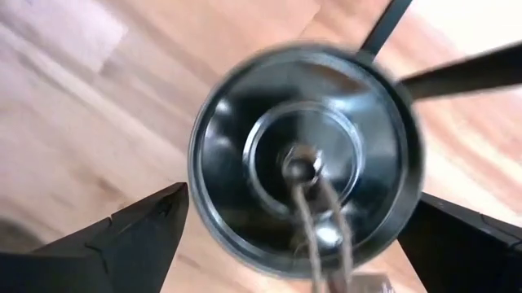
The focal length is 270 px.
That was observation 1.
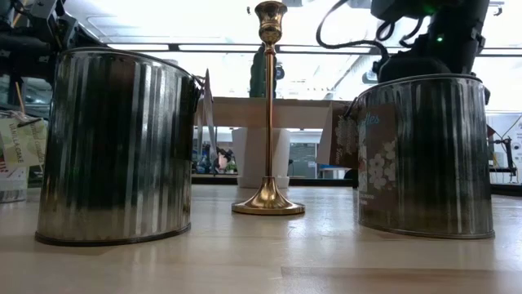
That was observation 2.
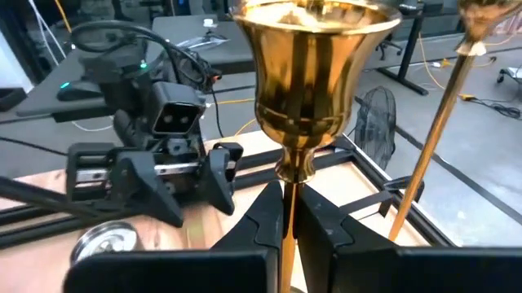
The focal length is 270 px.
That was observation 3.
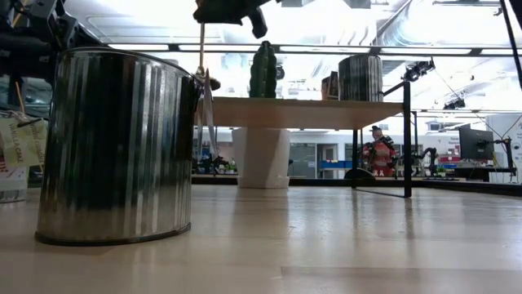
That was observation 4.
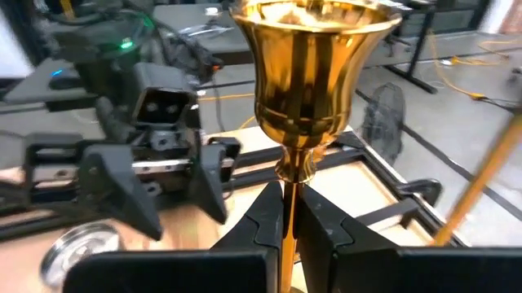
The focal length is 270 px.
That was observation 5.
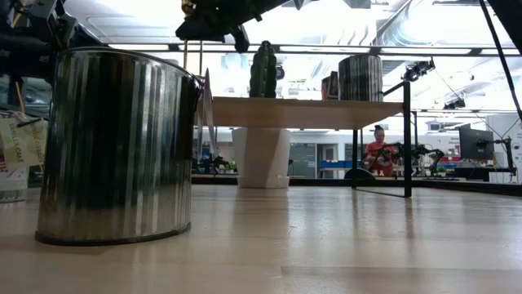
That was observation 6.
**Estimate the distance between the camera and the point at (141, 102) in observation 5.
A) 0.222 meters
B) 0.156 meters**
A

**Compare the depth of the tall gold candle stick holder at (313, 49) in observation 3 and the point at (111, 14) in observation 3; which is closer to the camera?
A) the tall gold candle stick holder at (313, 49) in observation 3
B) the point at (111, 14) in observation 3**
A

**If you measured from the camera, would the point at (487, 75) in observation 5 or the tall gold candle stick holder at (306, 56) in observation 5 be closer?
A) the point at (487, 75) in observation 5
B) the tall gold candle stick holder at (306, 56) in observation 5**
B

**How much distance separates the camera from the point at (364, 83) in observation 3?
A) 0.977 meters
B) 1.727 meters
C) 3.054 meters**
C

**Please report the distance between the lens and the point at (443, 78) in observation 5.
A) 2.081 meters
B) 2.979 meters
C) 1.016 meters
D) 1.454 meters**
B

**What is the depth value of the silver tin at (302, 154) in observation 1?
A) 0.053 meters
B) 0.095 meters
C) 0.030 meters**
B

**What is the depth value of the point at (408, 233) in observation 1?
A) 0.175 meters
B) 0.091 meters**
B

